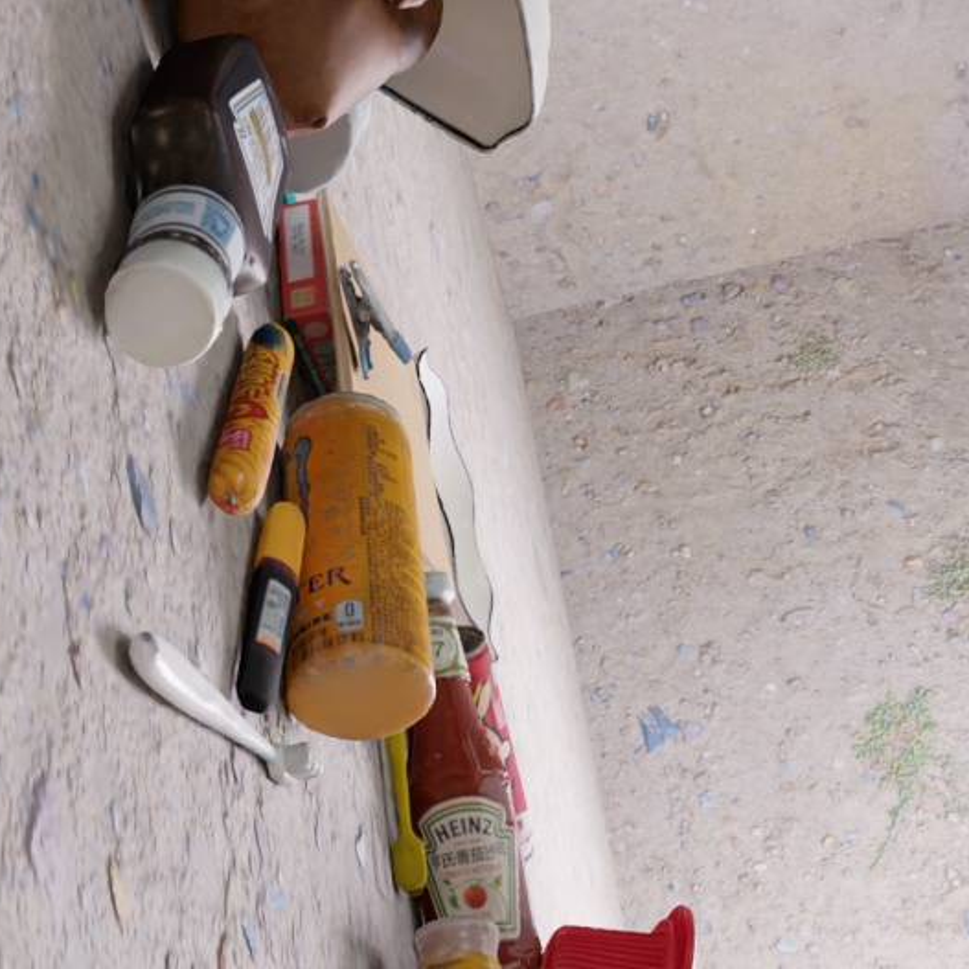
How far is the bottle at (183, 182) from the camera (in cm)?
59.6
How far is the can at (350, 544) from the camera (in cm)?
69.8
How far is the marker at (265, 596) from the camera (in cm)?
62.7
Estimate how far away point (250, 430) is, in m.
0.651
